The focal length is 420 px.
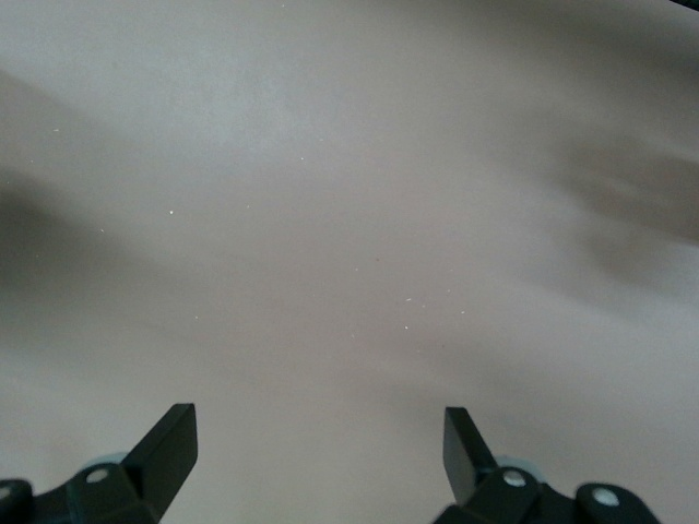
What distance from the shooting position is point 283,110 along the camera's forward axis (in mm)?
545

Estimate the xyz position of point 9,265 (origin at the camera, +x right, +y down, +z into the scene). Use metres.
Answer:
(-0.488, 0.003, 0.596)

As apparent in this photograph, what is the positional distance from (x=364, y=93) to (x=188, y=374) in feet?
1.50

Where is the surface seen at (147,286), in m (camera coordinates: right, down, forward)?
(-0.285, 0.032, 0.587)

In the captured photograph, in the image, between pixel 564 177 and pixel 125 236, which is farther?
pixel 125 236

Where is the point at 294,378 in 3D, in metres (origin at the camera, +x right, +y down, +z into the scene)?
(-0.081, 0.161, 0.592)

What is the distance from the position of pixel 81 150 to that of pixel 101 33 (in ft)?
0.50

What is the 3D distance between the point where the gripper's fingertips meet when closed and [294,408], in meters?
0.46

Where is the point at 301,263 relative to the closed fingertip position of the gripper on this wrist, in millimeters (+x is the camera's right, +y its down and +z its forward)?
(-57, -60, 405)

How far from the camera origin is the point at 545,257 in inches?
21.58

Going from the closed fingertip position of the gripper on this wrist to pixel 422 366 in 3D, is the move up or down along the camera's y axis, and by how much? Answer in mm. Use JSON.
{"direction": "down", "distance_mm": 81}

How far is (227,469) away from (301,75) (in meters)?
0.56

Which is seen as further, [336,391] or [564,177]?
[336,391]

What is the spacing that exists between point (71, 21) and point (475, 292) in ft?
2.09

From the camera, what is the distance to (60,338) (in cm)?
60.6

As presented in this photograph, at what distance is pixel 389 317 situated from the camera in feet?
1.88

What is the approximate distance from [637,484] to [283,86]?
2.365ft

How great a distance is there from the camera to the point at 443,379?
579 millimetres

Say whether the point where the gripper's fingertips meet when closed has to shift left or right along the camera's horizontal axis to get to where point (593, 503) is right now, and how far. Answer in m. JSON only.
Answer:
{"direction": "right", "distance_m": 0.065}

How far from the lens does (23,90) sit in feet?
1.84

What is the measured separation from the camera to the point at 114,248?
0.58m

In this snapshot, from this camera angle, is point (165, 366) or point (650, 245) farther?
point (165, 366)

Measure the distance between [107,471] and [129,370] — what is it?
0.56 metres

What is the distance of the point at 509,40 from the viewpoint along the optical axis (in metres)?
0.52

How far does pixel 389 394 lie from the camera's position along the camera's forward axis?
0.59 metres
